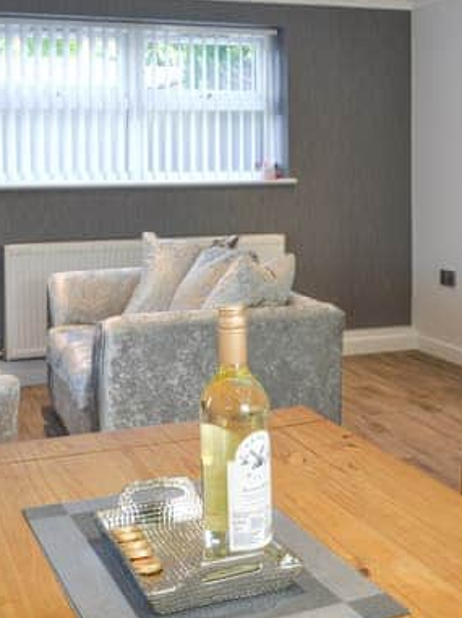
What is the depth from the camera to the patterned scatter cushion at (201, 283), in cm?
418.8
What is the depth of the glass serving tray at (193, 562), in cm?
102.1
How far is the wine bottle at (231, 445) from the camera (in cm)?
100.6
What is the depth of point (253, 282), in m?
3.641
